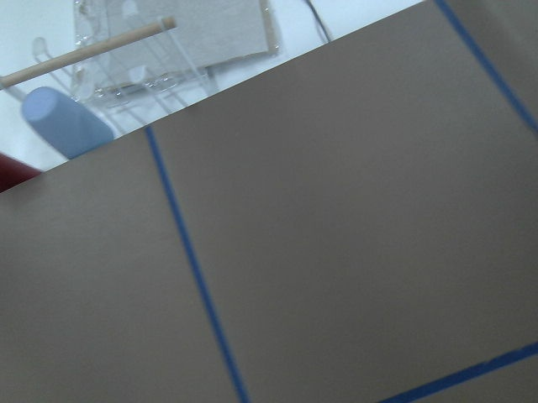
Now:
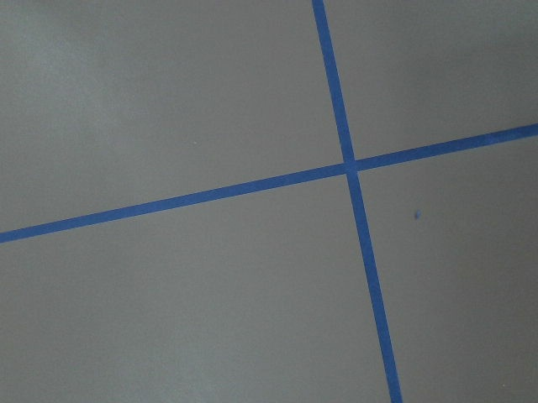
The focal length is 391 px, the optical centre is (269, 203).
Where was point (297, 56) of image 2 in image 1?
[196, 355]
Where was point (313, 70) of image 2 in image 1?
[210, 366]
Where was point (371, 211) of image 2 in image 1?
out of view
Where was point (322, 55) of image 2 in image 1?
[216, 352]
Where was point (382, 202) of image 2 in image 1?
out of view
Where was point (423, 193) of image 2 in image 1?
out of view
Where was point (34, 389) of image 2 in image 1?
out of view
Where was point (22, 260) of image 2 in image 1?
out of view
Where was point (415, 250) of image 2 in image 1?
out of view
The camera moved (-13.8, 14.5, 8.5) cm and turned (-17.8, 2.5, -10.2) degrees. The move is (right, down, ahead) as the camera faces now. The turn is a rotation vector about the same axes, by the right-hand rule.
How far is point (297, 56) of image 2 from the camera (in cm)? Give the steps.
In image 1: (196, 355)
Lens distortion: small
Corrected for the turn = (196, 355) rotated by (17.8, -2.5, 10.2) degrees = (169, 212)
Shift in y = 212 - 56 = 156 px
Pixels from centre = 212 - 203 = 9 px
Depth = (focal length * move down - pixels from centre * move ahead) / shift = (391 * 14.5 - 9 * 8.5) / 156 = (5669.5 - 76.5) / 156 = 5593 / 156 = 35.9 cm
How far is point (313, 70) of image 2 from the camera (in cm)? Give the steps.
In image 1: (210, 366)
Lens distortion: small
Corrected for the turn = (210, 366) rotated by (17.8, -2.5, 10.2) degrees = (181, 224)
Shift in y = 224 - 70 = 154 px
Pixels from centre = 224 - 203 = 21 px
Depth = (focal length * move down - pixels from centre * move ahead) / shift = (391 * 14.5 - 21 * 8.5) / 154 = (5669.5 - 178.5) / 154 = 5491 / 154 = 35.7 cm
